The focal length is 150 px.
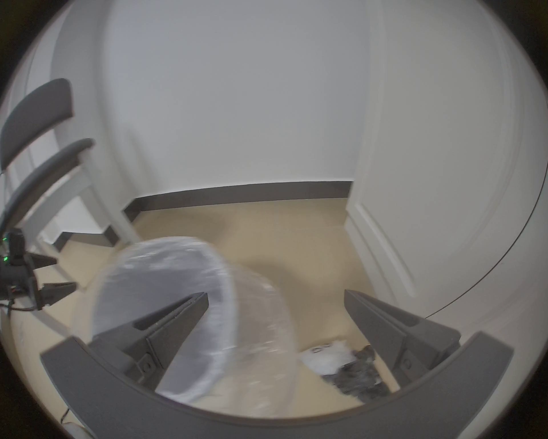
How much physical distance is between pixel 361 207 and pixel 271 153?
0.389 metres

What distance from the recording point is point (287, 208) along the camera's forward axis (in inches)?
25.78

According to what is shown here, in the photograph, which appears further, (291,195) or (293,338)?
(291,195)

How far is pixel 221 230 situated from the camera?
0.563 meters

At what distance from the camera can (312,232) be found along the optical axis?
538mm

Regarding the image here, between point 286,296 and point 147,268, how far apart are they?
12.63 inches

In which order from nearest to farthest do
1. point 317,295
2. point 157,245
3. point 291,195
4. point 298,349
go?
point 157,245 < point 298,349 < point 317,295 < point 291,195

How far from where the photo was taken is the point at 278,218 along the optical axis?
60.5 centimetres

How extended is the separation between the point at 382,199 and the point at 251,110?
1.654 feet

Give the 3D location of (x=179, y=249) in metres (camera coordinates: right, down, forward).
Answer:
(-0.154, 0.048, 0.211)

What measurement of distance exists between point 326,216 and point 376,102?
44.2cm

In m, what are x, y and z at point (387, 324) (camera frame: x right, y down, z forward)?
(0.051, 0.047, 0.047)

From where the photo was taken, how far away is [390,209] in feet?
0.903

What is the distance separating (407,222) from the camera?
22.5cm

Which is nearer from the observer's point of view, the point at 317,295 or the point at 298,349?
the point at 298,349

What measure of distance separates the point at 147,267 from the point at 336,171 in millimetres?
716

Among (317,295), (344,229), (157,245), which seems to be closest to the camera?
(157,245)

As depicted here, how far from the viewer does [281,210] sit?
64.6 cm

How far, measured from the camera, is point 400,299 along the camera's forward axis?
0.229m

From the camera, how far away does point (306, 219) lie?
59.5 cm

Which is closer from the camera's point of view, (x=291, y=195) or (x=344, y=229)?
(x=344, y=229)

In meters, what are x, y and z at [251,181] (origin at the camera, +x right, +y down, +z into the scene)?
(-0.102, -0.169, 0.638)

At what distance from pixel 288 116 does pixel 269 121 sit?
0.069 meters
